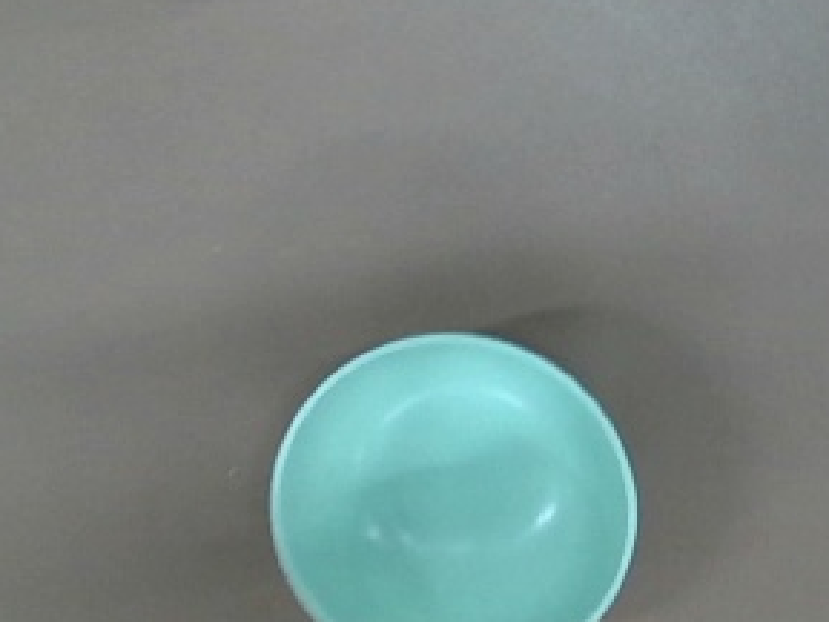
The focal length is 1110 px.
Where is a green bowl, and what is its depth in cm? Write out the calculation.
Pixel: (454, 508)
Edges: (268, 508), (638, 508)
Apparent span = 638 - 268 = 370 px
Actual span ~ 13.7 cm
Distance = focal length * actual span / apparent span = 1110 * 13.7 / 370 = 41.1 cm
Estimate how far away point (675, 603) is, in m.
0.462
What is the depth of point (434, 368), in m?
0.431
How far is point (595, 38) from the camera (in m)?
0.413
